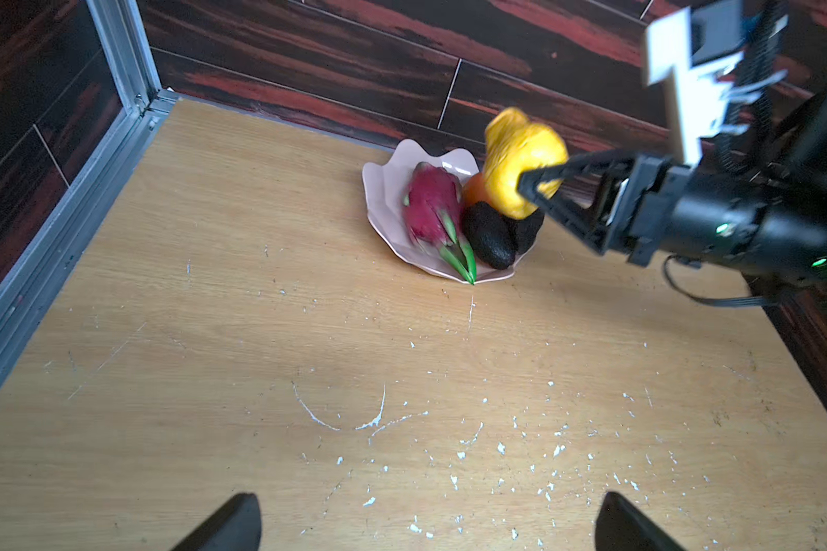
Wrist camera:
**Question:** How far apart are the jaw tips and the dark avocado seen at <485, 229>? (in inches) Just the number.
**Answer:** 14.6

